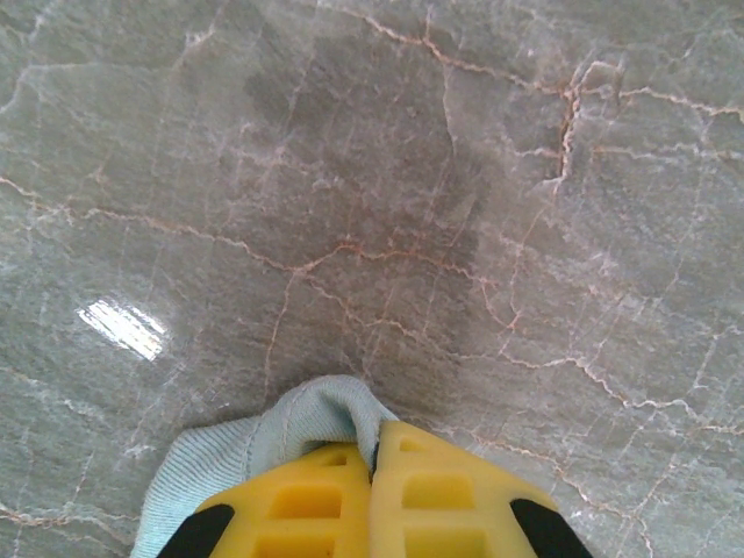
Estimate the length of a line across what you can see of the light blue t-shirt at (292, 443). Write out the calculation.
True size ≈ 5.5 cm
Edges: (143, 505), (384, 406)
Size in the image = √((384 - 143)² + (505 - 406)²) = 261 px
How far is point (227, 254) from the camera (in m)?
0.082
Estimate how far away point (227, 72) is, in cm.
7.2
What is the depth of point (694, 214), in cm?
8.3
